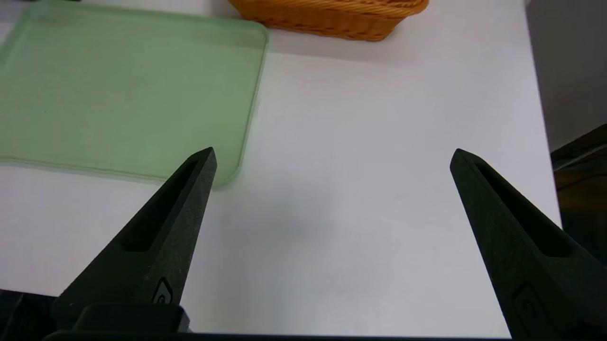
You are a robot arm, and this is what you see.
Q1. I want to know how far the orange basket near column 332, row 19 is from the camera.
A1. 0.427 meters.

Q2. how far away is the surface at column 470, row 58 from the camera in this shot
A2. 0.457 meters.

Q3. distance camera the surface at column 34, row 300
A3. 0.339 meters.

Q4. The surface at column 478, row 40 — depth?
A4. 0.469 meters.

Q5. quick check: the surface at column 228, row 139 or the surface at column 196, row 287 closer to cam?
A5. The surface at column 196, row 287.

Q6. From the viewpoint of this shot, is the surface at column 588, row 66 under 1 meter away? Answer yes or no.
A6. Yes.

